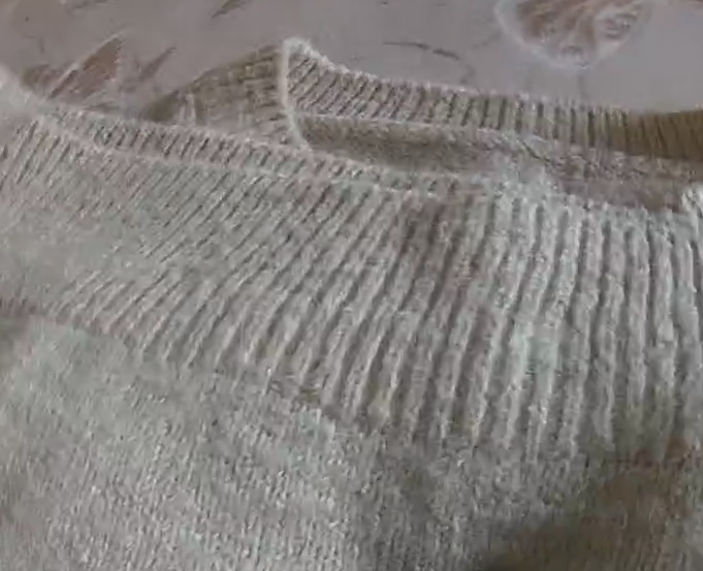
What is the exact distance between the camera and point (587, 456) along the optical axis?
11.3 centimetres

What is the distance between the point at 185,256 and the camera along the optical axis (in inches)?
6.38

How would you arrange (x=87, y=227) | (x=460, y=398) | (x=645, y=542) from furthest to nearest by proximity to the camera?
1. (x=87, y=227)
2. (x=460, y=398)
3. (x=645, y=542)

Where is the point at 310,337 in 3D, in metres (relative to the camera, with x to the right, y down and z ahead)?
(-0.009, 0.011, 0.139)

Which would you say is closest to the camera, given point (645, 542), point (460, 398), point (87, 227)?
point (645, 542)

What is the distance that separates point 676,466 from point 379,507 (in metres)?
0.059

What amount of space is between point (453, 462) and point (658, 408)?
42 mm

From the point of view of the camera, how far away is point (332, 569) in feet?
0.373

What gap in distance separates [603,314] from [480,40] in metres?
0.109

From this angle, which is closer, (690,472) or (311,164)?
(690,472)

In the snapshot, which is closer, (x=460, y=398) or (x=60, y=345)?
(x=460, y=398)

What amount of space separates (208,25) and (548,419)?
20.5 cm

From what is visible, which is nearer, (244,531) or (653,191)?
(244,531)

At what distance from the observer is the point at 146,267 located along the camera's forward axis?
163 millimetres

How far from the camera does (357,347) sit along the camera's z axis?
0.135 metres

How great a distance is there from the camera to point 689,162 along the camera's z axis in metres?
0.159

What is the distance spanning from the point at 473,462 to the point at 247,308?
0.063 m

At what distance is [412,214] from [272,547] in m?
0.084

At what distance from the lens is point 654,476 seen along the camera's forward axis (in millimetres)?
107

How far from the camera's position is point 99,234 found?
0.177m

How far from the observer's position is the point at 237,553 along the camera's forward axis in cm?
11.7

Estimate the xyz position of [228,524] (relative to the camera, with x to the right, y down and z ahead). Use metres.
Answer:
(-0.026, 0.046, 0.120)

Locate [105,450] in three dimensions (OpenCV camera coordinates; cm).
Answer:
(-5.5, 3.4, 13.2)
